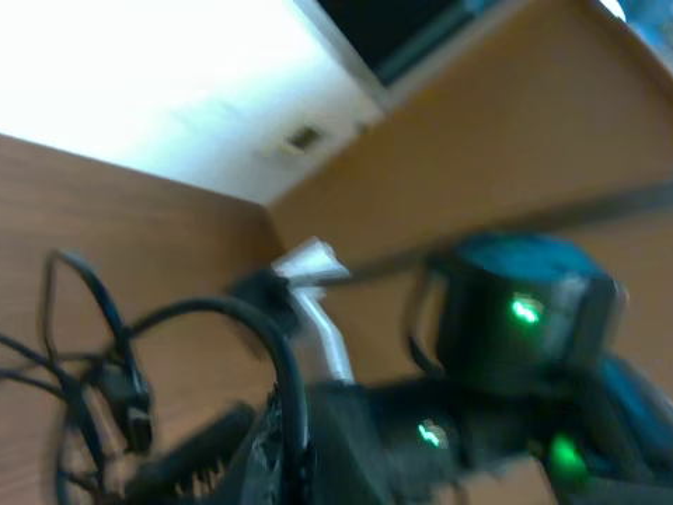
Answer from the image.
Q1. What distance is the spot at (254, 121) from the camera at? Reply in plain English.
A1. Roughly 80.3 cm.

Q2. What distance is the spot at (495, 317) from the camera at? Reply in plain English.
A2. Roughly 20.1 cm.

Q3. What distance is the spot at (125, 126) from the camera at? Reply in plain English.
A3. Roughly 65.3 cm.

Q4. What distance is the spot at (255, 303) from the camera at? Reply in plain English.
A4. Roughly 21.9 cm.

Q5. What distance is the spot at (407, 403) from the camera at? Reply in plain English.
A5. Roughly 21.6 cm.

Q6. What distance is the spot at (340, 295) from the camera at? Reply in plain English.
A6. Roughly 104.6 cm.

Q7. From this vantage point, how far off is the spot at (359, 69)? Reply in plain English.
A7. Around 86.9 cm.

